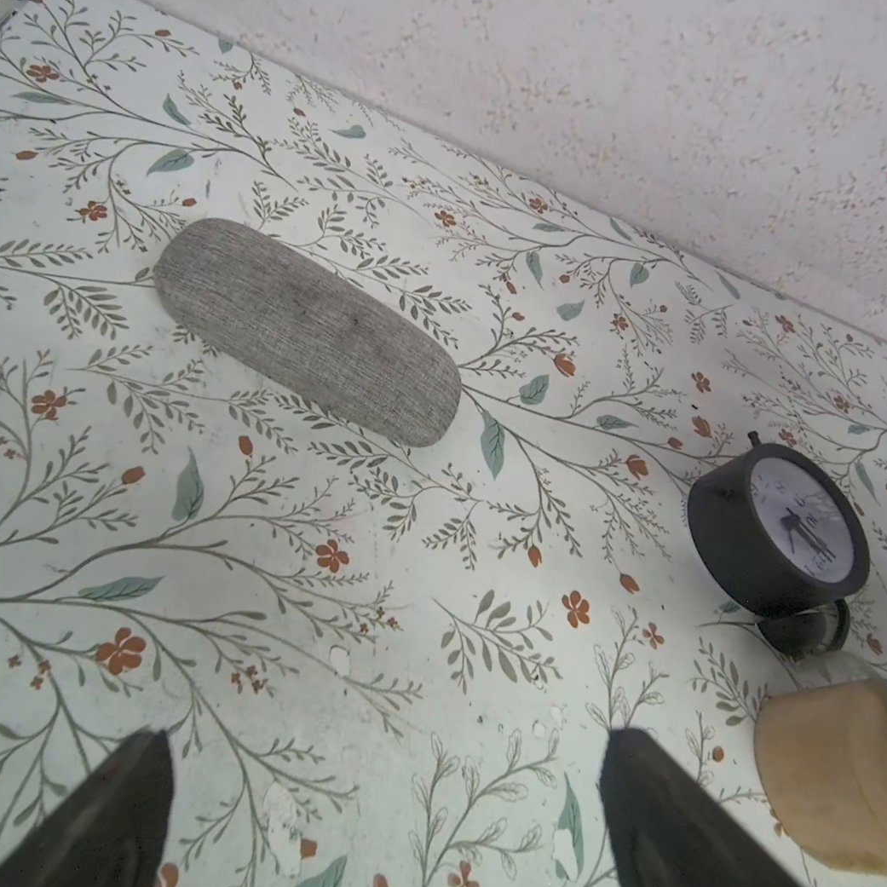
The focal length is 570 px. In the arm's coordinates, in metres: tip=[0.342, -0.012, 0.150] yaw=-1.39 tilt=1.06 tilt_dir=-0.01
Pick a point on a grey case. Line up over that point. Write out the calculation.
Grey case: at (304, 332)
Where the gripper would land: (281, 790)
Gap right in the picture: about -0.013 m (measured parallel to the ground, though from here the point appears right of the landing spot)
Gap up in the picture: about 0.171 m
Picture right, in the arm's axes = (cos(yaw), sin(yaw)) = (cos(-1.39), sin(-1.39)) = (0.180, -0.984)
Picture up, in the arm's axes = (-sin(yaw), cos(yaw)) = (0.984, 0.180)
Move = gap right * picture right + gap up * picture up = -0.013 * (0.180, -0.984) + 0.171 * (0.984, 0.180) = (0.166, 0.044) m
Goal = tip + move = (0.342, -0.012) + (0.166, 0.044) = (0.508, 0.032) m
Length of the move = sqrt(0.166^2 + 0.044^2) = 0.172 m
Already lined up (within 0.02 m)? 0.172 >= 0.02, so no
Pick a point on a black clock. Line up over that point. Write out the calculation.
Black clock: at (778, 538)
Where the gripper would land: (281, 790)
Gap right in the picture: about 0.239 m
Gap up in the picture: about 0.106 m
Picture right, in the arm's axes = (cos(yaw), sin(yaw)) = (cos(-1.39), sin(-1.39)) = (0.180, -0.984)
Picture up, in the arm's axes = (-sin(yaw), cos(yaw)) = (0.984, 0.180)
Move = gap right * picture right + gap up * picture up = 0.239 * (0.180, -0.984) + 0.106 * (0.984, 0.180) = (0.147, -0.216) m
Goal = tip + move = (0.342, -0.012) + (0.147, -0.216) = (0.489, -0.228) m
Length of the move = sqrt(0.147^2 + (-0.216)^2) = 0.261 m
Already lined up (within 0.02 m)? 0.261 >= 0.02, so no
